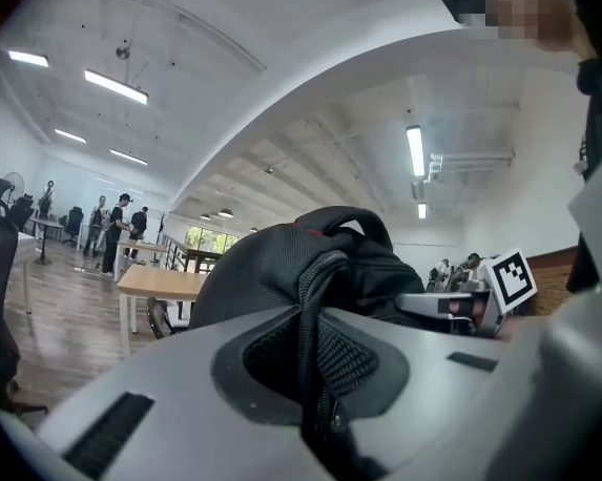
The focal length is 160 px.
The spot at pixel x=431, y=136 is how far from the camera in feet?
Answer:
6.4 feet
If you measured from the camera, how much farther would the spot at pixel x=438, y=250 be than the spot at pixel x=316, y=133 in feet?
Answer:
6.6 feet
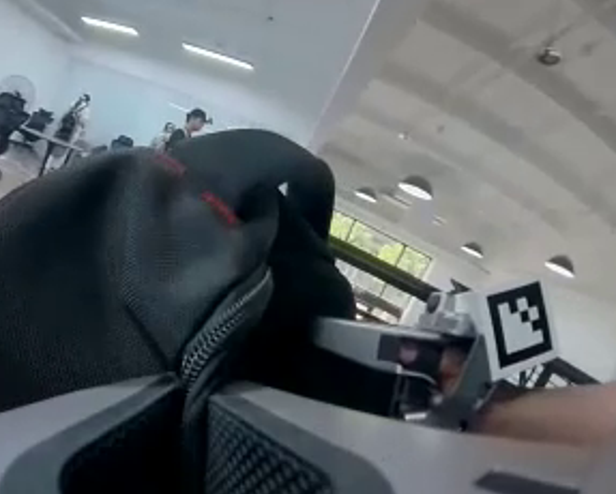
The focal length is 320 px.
The spot at pixel x=408, y=387 is how far from the camera in feet?
Answer:
0.9 feet
If you measured from the camera, how much farther would the spot at pixel x=301, y=5 be than the spot at pixel x=451, y=22 in feet?
Answer:
1.9 feet
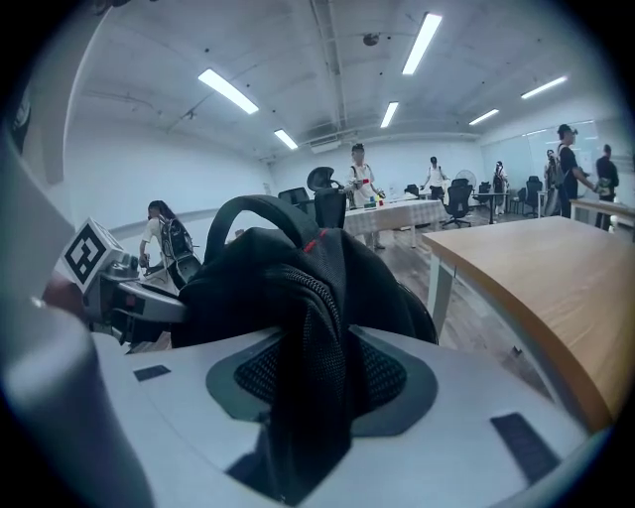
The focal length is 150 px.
The spot at pixel x=346, y=150 is how far from the camera in feet?
Answer:
14.5 feet
If you measured from the camera, how much farther would the spot at pixel x=260, y=154 be than the spot at pixel x=427, y=259 in feet?
Answer:
7.9 feet
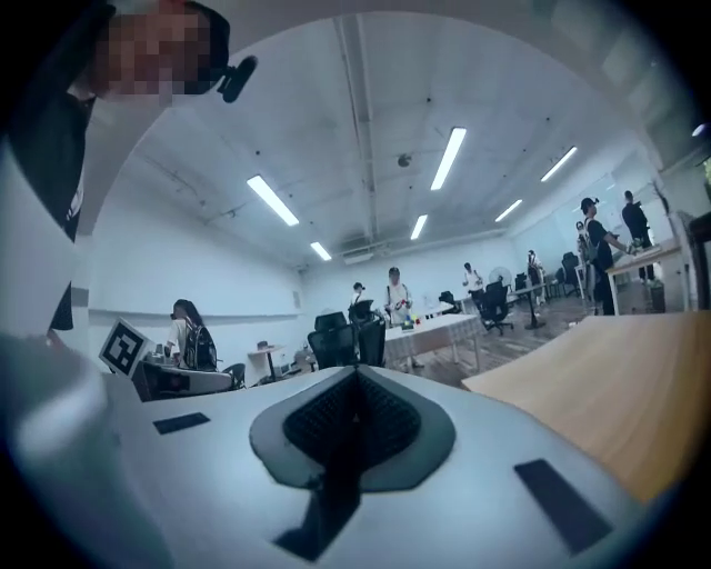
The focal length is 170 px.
The spot at pixel x=210, y=243 is how far from the camera in feet?
Answer:
8.1 feet
If you measured from the camera, how much farther would the spot at pixel x=327, y=227 be than the spot at pixel x=244, y=271 in feet?
Answer:
3.2 feet
